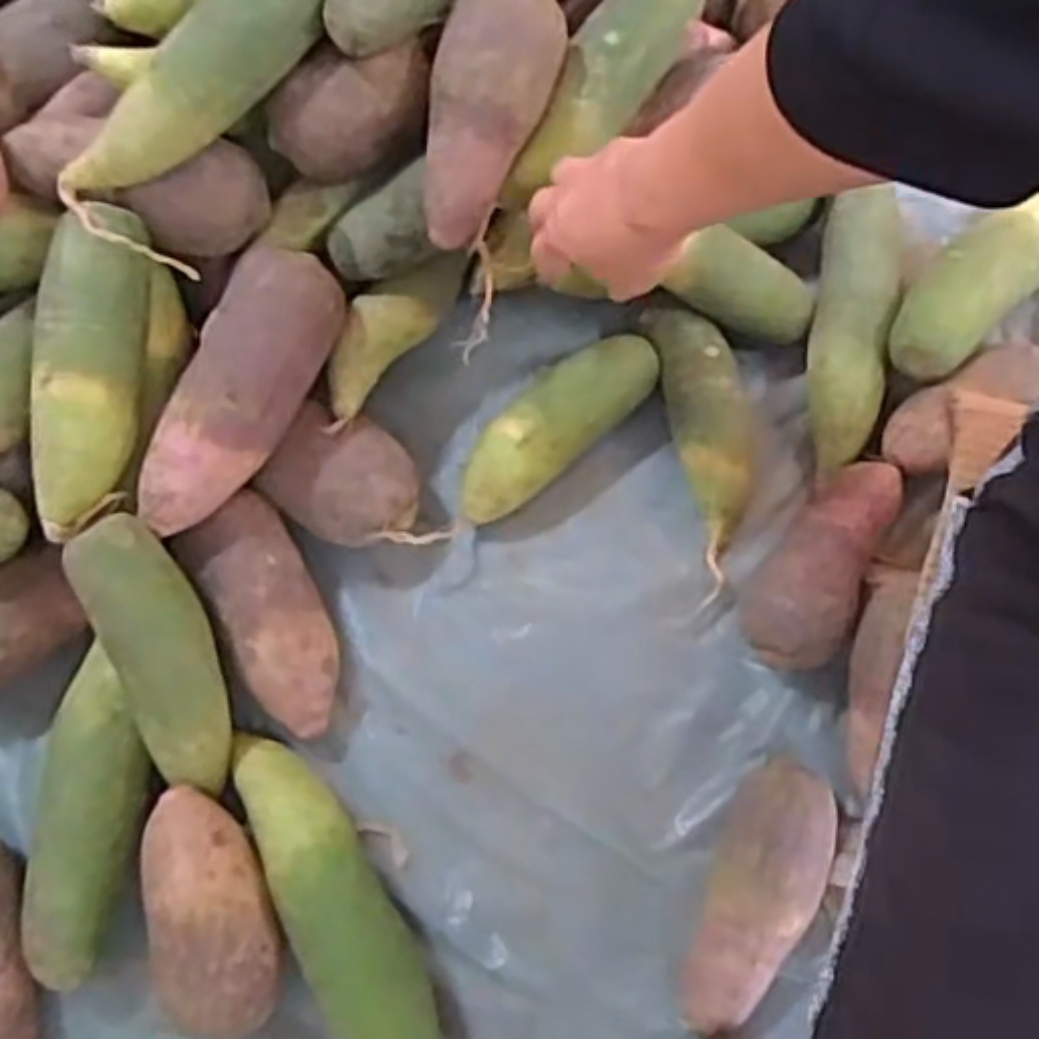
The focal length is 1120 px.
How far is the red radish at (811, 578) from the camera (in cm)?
68.6
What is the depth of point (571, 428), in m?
0.69
